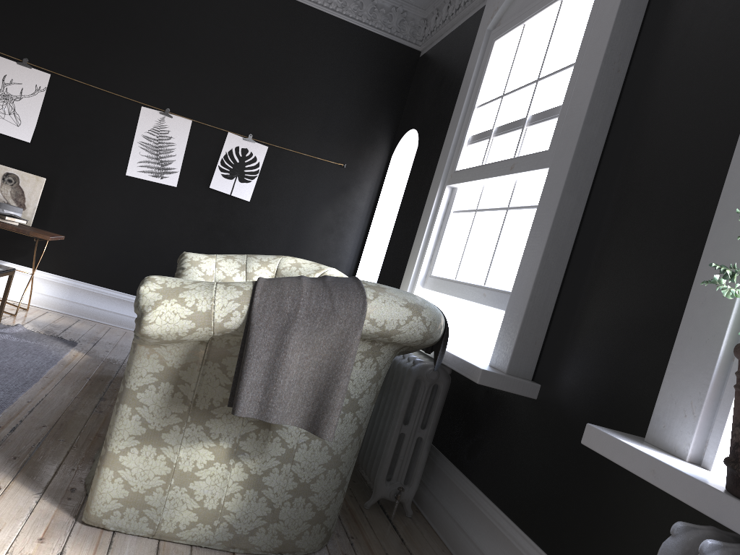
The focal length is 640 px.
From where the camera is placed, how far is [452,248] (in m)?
4.19

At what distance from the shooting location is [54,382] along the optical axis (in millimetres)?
3827

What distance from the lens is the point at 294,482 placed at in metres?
2.47

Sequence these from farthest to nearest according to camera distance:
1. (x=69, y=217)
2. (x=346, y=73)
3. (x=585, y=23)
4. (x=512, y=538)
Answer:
(x=346, y=73)
(x=69, y=217)
(x=585, y=23)
(x=512, y=538)

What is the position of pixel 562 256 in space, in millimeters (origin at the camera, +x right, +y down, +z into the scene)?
(862, -153, 2869)

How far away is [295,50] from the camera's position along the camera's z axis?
628 centimetres

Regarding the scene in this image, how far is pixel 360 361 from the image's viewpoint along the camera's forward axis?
2504 mm

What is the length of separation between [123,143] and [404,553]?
4704 millimetres

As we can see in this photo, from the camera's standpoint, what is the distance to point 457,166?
432cm

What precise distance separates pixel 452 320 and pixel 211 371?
2602mm

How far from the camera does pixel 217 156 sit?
20.3ft

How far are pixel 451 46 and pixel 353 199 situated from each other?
1.77m

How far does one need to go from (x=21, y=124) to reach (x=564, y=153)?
4.99 meters

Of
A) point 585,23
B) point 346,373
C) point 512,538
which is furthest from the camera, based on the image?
point 585,23

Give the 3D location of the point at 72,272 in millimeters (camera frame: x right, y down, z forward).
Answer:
(-2773, -170, 5976)

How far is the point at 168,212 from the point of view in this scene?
6135 millimetres

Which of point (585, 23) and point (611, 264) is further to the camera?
point (585, 23)

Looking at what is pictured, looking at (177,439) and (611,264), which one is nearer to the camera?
(177,439)

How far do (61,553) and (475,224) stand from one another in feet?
9.11

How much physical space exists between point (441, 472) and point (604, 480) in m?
1.29

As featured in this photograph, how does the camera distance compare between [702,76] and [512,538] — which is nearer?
[702,76]

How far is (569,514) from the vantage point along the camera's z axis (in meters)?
2.40

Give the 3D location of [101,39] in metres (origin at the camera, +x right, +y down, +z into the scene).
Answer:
(-2.45, -2.29, 5.85)
